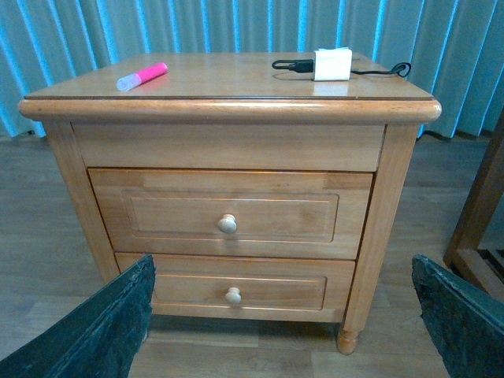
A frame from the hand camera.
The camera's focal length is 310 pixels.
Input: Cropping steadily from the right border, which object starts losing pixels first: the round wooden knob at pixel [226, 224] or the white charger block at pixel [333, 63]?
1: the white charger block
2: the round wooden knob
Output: 1
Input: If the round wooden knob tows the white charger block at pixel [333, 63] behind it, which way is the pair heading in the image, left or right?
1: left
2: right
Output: 1
